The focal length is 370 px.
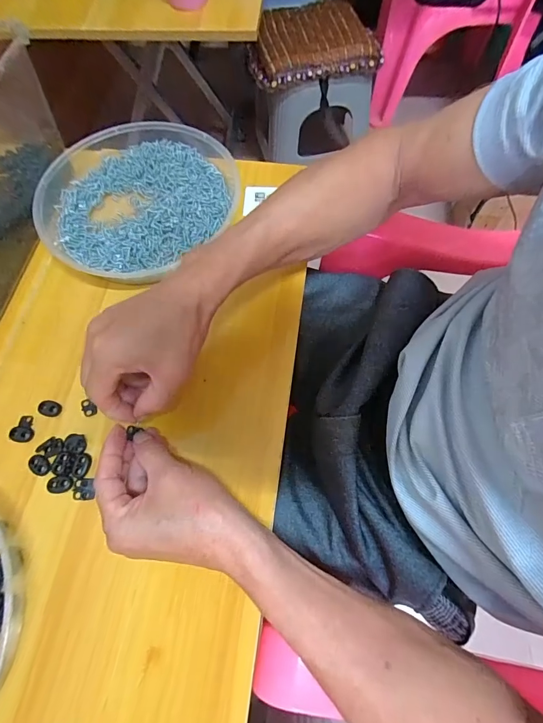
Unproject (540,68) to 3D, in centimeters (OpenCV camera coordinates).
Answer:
(17.4, -19.0, 24.0)

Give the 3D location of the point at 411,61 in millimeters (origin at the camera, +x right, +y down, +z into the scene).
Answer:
(406, -872, 1077)

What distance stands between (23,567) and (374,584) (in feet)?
1.026

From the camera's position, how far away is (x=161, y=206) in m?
0.437

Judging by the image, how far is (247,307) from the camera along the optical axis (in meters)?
0.392

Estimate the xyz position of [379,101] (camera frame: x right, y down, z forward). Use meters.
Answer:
(0.348, -0.835, 1.189)

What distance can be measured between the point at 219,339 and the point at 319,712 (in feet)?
1.016

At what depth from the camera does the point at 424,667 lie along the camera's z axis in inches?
9.27

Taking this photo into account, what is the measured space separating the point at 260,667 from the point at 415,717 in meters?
0.123

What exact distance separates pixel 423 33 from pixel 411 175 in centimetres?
105.0

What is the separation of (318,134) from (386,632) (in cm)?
134.7

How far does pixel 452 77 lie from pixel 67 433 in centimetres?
142.4

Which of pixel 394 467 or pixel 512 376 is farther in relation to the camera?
pixel 394 467

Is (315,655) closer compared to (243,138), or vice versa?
(315,655)

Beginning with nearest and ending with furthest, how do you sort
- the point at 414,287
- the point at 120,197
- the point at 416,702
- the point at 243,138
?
the point at 416,702 → the point at 414,287 → the point at 120,197 → the point at 243,138

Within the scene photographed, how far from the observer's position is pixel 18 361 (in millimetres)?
376

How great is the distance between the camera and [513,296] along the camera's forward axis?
262 millimetres

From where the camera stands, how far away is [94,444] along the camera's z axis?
348 millimetres

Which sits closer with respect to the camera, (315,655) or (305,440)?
(315,655)

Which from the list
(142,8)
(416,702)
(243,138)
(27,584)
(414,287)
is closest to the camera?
(416,702)

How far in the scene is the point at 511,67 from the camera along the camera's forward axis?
1.051 m

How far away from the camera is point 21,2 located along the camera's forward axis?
0.693 meters

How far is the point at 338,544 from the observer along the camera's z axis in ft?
1.207
